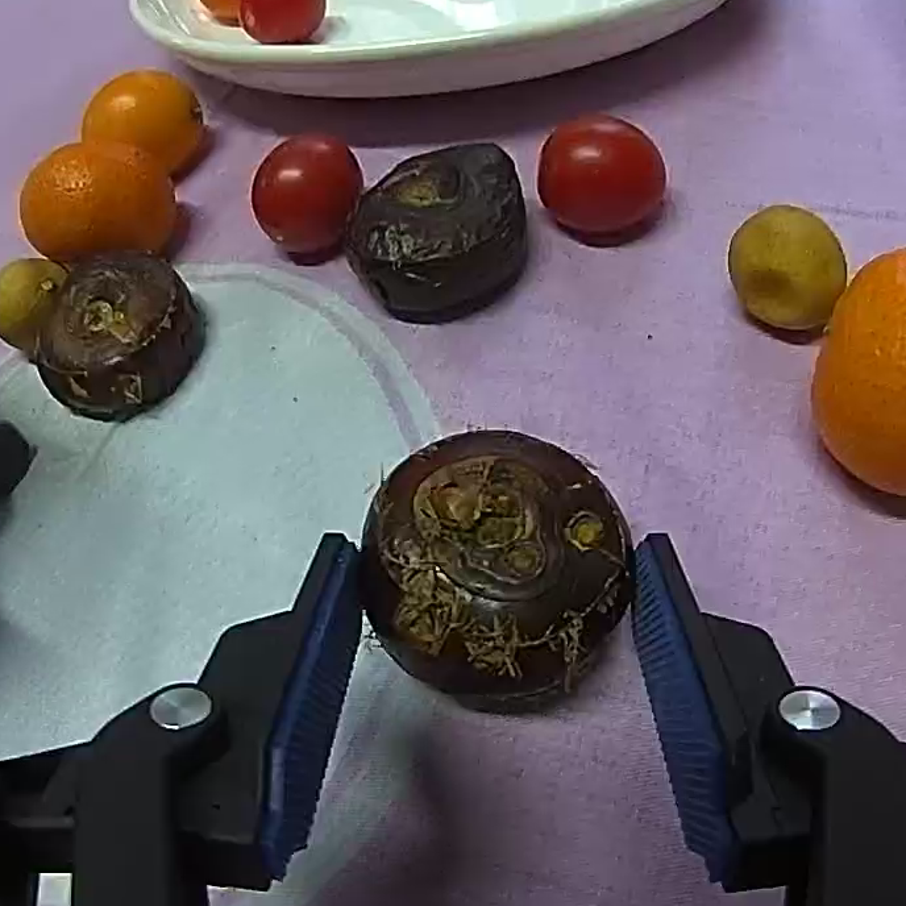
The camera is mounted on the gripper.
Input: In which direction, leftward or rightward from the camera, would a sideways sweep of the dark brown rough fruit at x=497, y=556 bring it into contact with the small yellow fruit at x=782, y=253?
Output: rightward
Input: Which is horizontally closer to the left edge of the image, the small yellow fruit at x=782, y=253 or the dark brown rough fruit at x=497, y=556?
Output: the dark brown rough fruit
